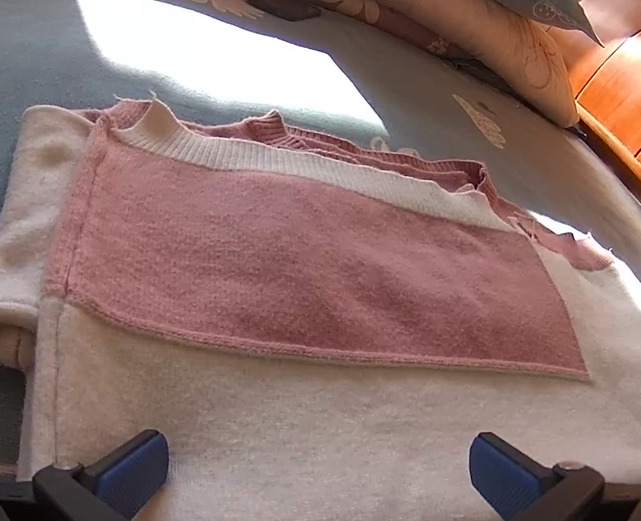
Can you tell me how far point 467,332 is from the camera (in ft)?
0.799

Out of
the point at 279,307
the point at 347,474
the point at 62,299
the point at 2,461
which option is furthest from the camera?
the point at 279,307

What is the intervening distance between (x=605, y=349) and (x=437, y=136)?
27.6cm

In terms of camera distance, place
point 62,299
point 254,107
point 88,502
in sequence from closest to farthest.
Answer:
point 88,502, point 62,299, point 254,107

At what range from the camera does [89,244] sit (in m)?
0.172

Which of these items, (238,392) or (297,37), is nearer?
(238,392)

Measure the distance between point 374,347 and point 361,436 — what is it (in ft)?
0.147

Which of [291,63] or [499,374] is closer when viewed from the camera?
[499,374]

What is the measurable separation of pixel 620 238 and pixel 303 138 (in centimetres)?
51.5

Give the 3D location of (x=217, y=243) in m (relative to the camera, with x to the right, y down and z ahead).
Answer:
(-0.046, -0.008, 0.214)

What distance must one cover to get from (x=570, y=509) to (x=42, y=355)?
14.4 cm

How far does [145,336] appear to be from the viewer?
6.36 inches

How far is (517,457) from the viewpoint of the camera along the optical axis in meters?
0.109

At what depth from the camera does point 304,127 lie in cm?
36.5

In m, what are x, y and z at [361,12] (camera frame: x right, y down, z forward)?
(0.072, -0.449, 0.786)

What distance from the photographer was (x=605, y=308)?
35.6 cm

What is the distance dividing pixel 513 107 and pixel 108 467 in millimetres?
921

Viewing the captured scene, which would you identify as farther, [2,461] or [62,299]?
[62,299]

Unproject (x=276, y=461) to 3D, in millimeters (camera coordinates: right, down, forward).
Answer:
(-16, 70, 158)

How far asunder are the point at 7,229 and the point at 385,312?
0.175 metres

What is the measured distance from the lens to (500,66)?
2.803 ft

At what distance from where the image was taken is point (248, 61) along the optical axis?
16.54 inches

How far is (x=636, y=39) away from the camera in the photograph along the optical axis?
3.107 feet
